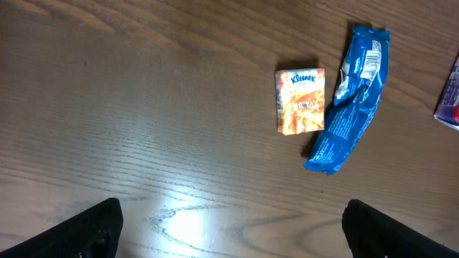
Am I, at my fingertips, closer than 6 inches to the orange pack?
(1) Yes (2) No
2
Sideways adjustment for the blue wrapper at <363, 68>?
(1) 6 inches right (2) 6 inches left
1
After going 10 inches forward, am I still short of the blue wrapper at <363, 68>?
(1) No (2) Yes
1
